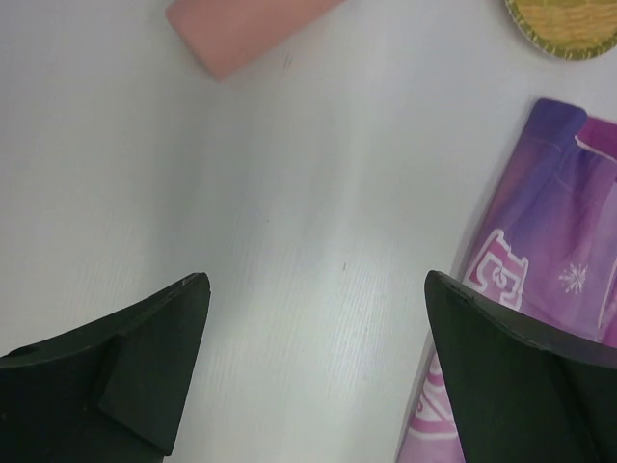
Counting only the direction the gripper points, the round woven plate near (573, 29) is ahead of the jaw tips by 33.9 cm.
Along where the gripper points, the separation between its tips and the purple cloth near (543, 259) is 16.1 cm.
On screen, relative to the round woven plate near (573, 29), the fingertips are lower.
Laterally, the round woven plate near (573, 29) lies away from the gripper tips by 27.0 cm right.
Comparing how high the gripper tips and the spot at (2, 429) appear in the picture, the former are higher.
